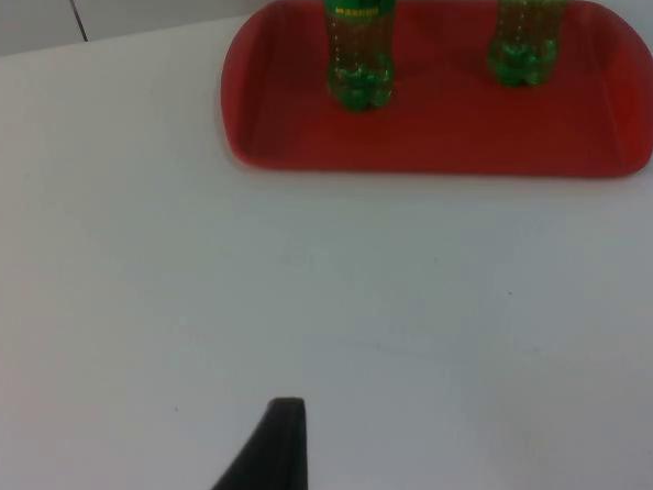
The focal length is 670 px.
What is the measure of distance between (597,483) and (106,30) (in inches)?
24.57

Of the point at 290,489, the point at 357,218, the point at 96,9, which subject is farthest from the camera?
the point at 96,9

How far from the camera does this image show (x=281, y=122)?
616mm

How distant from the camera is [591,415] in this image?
426 millimetres

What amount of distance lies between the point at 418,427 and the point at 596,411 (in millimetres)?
113

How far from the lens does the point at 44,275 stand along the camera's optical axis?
0.515 m

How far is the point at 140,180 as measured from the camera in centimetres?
57.9

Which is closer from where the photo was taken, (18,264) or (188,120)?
(18,264)

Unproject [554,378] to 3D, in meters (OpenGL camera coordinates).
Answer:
(0.149, -0.088, -0.443)

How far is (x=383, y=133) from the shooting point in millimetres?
602

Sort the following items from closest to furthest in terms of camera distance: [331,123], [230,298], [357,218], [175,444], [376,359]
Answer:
[175,444] → [376,359] → [230,298] → [357,218] → [331,123]

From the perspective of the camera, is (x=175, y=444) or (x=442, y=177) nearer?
(x=175, y=444)

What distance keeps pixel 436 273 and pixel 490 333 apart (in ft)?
0.205

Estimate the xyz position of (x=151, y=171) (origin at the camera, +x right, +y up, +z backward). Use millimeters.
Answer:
(-152, 63, -586)

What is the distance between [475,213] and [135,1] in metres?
0.420

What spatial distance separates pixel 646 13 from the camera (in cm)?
71.7

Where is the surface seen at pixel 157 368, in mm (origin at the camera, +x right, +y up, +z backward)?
(-115, -84, -459)

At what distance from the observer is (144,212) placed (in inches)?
21.83

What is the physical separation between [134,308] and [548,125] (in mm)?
382

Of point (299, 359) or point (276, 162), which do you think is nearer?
point (299, 359)

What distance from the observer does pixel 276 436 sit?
9.8 centimetres

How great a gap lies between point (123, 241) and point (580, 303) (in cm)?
34.8

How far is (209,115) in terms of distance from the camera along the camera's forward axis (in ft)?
2.074
